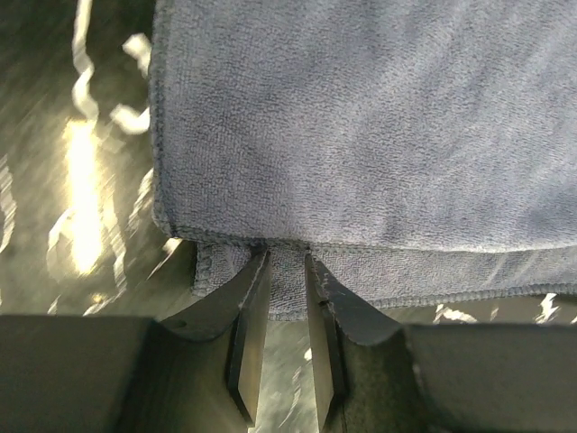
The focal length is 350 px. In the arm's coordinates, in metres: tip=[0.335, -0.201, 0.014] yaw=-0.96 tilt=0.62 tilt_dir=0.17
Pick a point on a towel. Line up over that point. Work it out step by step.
Towel: pixel (389, 137)
Spot straight below the gripper: (282, 261)
Error right in the picture ≈ 0.049 m
Error up in the picture ≈ 0.052 m
Picture right, in the arm's axes = (cos(yaw), sin(yaw)) = (cos(-0.96), sin(-0.96)) = (0.574, -0.819)
Picture up, in the arm's axes = (-sin(yaw), cos(yaw)) = (0.819, 0.574)
Move = error right × picture right + error up × picture up = 0.049 × (0.574, -0.819) + 0.052 × (0.819, 0.574) = (0.071, -0.010) m
New position = tip + move = (0.335, -0.201) + (0.071, -0.010) = (0.406, -0.211) m
Length of the move = √(0.071² + (-0.010)²) = 0.072 m
Already lined up (within 0.02 m)? 0.072 ≥ 0.02, so no
